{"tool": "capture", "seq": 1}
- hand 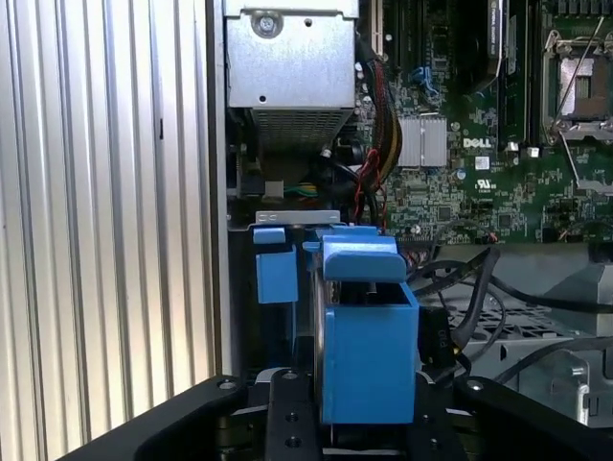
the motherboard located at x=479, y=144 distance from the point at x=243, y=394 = 33 cm
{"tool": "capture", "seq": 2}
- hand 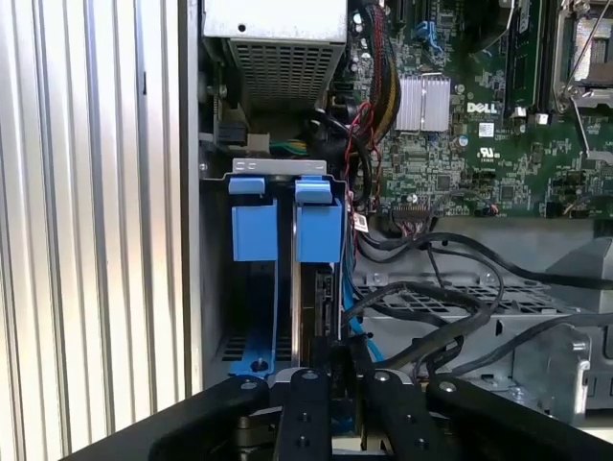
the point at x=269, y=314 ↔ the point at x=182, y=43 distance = 21 cm
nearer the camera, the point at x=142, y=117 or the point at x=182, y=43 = the point at x=182, y=43
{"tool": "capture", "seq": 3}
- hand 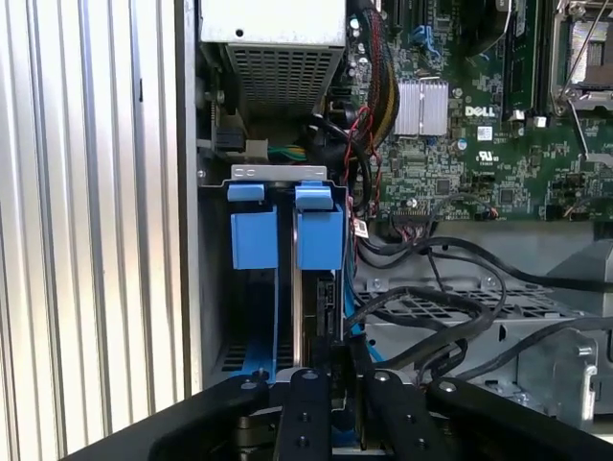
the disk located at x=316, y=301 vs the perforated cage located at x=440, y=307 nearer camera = the disk
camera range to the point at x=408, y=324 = 25 cm
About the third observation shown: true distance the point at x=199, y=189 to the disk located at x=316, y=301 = 8 cm
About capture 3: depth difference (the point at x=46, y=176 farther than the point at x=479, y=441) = 22 cm
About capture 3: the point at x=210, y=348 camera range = 20 cm
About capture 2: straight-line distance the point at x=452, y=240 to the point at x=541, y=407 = 15 cm
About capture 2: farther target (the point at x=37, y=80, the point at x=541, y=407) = the point at x=37, y=80
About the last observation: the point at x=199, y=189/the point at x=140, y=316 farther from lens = the point at x=140, y=316
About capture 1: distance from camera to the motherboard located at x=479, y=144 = 35 cm
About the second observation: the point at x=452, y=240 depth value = 34 cm
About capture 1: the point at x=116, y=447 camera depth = 8 cm
